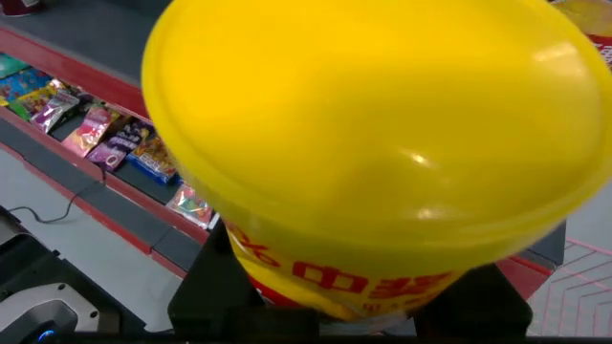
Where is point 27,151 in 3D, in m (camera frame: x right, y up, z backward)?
(-1.269, 0.096, -1.424)

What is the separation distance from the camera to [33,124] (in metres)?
0.94

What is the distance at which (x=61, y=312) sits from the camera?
13.90 inches

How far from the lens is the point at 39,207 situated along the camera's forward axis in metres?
1.35

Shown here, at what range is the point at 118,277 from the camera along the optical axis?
1.17m

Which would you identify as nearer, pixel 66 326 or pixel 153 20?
pixel 66 326

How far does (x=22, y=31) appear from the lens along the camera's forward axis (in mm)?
495

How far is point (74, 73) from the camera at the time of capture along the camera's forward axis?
441mm

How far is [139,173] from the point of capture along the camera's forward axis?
835 millimetres

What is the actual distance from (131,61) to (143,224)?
0.92 metres

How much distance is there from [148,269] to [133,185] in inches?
19.77

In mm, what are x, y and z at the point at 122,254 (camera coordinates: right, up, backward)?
(-706, -320, -1209)

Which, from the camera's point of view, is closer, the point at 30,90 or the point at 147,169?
the point at 147,169

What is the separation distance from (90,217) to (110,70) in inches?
45.16

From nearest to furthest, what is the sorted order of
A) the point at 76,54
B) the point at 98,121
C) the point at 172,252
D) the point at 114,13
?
the point at 76,54 → the point at 114,13 → the point at 98,121 → the point at 172,252

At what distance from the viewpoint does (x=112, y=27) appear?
50.0 cm

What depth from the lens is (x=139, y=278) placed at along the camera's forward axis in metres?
1.16

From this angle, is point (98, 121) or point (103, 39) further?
point (98, 121)

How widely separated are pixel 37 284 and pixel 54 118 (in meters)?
0.76

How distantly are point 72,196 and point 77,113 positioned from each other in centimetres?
51.9

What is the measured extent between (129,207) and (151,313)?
409 mm

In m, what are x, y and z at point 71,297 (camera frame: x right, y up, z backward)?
(-0.268, -0.144, -0.357)

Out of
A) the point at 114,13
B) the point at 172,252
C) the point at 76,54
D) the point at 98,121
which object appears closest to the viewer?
the point at 76,54
